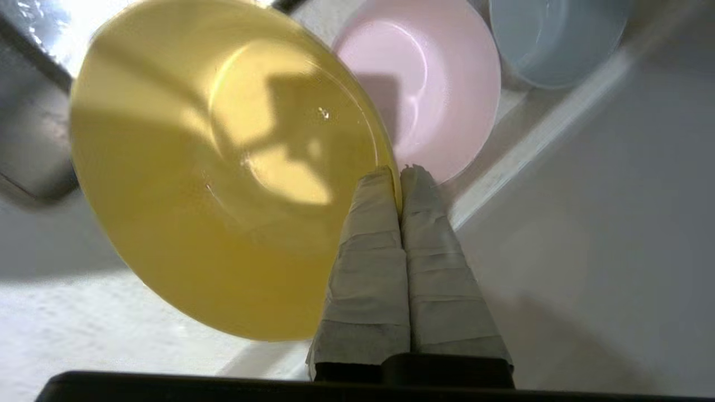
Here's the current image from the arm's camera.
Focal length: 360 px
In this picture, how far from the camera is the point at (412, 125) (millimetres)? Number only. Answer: 289
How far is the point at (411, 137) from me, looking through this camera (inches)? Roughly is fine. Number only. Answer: 11
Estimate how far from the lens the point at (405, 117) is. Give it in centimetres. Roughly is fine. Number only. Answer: 29
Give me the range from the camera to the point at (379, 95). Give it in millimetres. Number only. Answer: 277
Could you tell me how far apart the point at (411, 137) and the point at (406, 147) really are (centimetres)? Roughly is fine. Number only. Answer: 1
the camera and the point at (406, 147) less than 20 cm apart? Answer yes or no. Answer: No.
